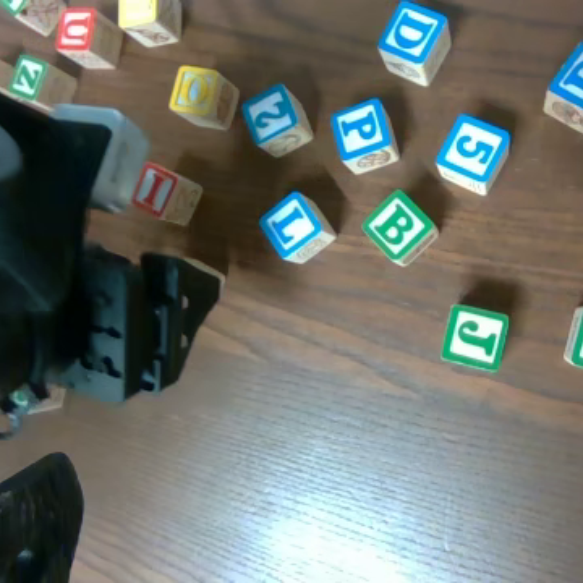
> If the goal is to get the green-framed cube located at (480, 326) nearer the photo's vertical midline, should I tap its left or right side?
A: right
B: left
A
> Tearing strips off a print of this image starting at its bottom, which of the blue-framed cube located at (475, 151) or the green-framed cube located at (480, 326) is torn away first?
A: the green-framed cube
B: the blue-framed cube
A
